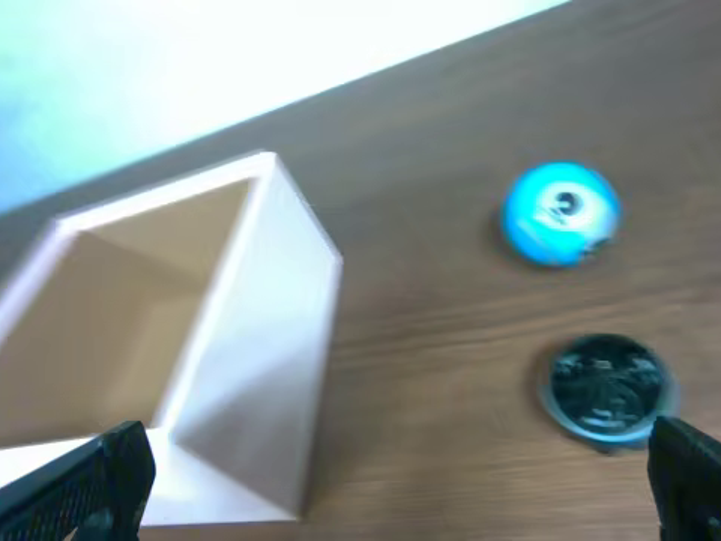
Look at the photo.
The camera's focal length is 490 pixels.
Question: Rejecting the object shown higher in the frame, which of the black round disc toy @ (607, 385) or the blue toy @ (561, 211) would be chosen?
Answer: the black round disc toy

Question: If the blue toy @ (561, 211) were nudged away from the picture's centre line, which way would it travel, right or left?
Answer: right

